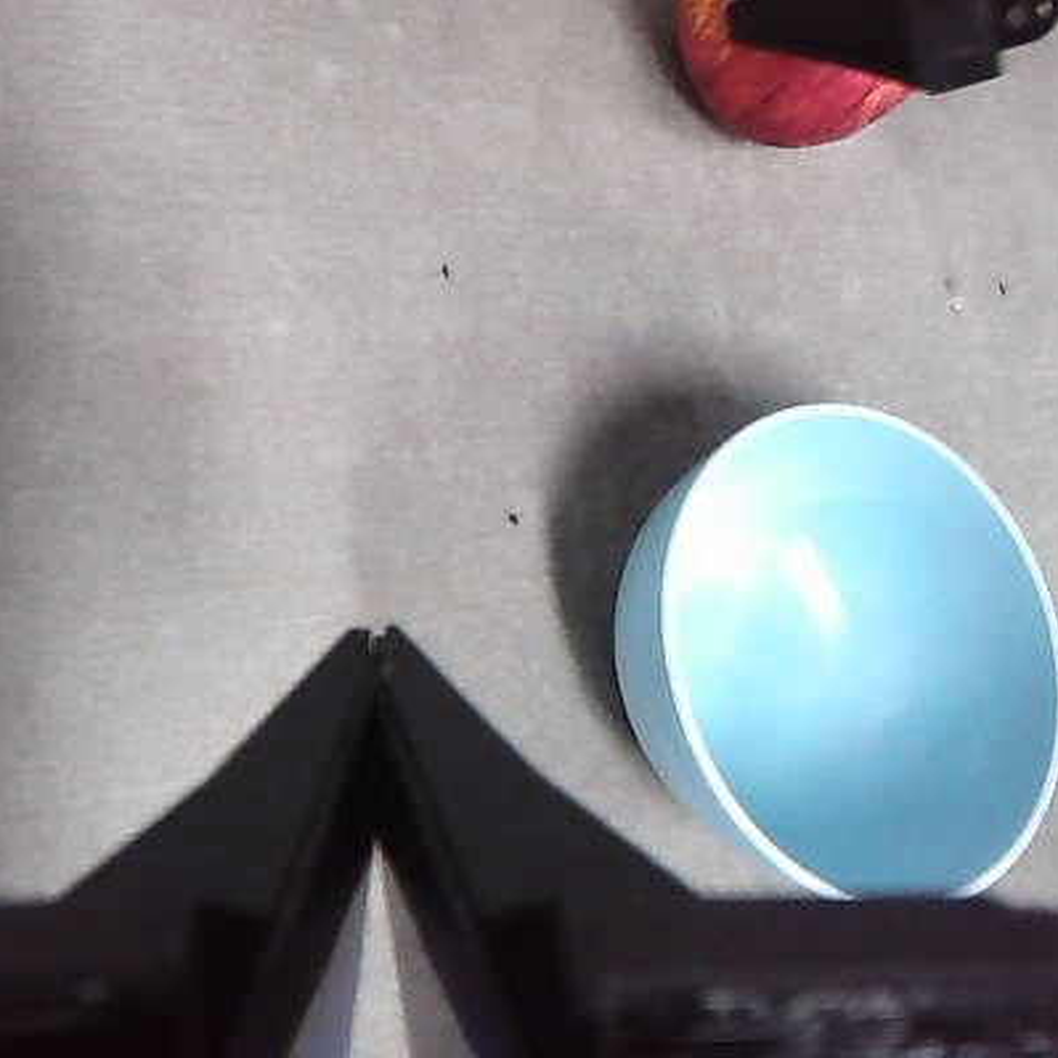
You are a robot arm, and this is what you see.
<question>Which half of the photo would a careless crop have to discard to lose the blue bowl at (844, 661), left or right? Return JSON.</question>
<answer>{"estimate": "right"}</answer>
<question>Should a person facing the camera turn left to look at the blue bowl at (844, 661)? Return JSON.</question>
<answer>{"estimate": "yes"}</answer>
